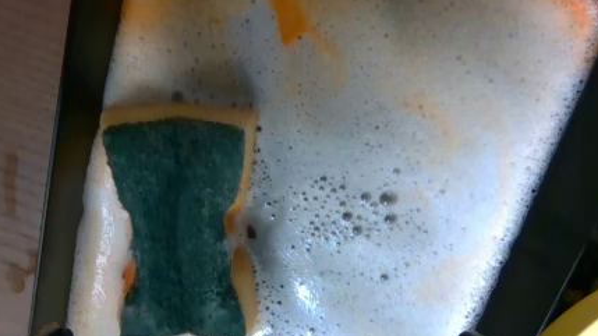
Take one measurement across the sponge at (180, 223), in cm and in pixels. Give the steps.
True span ≈ 8.9 cm
Endpoints: (177, 103), (184, 333)
Span in pixels = √((184 - 177)² + (333 - 103)²) = 230 px
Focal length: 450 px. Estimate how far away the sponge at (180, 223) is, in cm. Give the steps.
Depth = focal length · true span / span in pixels = 450 · 8.9 / 230 = 17.4 cm
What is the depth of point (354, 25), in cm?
16.9
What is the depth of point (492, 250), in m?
0.198
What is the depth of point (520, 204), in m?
0.192
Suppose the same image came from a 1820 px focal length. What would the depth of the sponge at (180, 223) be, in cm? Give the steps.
Depth = focal length · true span / span in pixels = 1820 · 8.9 / 230 = 70.4 cm
